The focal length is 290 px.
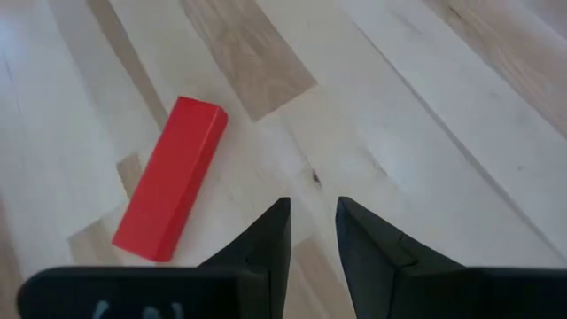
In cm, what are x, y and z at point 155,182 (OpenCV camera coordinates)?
(-7.2, 1.2, 15.5)

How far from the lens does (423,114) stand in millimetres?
161

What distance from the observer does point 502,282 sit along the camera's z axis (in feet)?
0.112

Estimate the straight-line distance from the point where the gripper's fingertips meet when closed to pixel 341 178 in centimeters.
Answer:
5.2

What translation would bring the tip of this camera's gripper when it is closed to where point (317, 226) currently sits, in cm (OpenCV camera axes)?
(0.5, 1.6, 4.3)

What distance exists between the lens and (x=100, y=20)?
212 millimetres

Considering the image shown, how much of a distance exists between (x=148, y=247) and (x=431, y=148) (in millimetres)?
158

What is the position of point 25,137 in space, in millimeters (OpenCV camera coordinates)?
(-178, -15, 192)

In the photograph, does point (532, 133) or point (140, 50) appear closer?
point (532, 133)

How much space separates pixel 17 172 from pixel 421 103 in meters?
0.257

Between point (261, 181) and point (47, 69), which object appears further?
point (47, 69)

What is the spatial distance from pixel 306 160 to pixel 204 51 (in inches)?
4.07

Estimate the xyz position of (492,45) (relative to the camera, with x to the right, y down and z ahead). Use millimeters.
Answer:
(120, -67, 166)

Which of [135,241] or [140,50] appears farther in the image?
[140,50]

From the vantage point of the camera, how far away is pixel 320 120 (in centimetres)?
16.8

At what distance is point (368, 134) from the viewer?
6.38 inches

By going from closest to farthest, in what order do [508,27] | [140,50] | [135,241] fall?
[135,241] → [508,27] → [140,50]

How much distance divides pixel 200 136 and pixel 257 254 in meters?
0.110

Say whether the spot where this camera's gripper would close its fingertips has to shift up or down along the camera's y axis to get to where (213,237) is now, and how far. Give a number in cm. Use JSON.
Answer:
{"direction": "down", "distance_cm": 2.4}

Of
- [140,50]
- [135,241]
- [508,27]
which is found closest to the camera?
[135,241]

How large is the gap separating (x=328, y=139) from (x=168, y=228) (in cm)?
9.8

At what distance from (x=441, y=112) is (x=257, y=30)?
0.126 meters

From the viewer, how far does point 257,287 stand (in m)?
0.044

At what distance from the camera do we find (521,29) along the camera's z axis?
0.546 feet

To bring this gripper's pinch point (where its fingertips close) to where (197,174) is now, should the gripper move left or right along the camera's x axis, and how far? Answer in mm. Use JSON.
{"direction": "left", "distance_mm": 60}

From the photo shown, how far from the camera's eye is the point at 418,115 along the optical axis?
0.528ft

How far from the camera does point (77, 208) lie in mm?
173
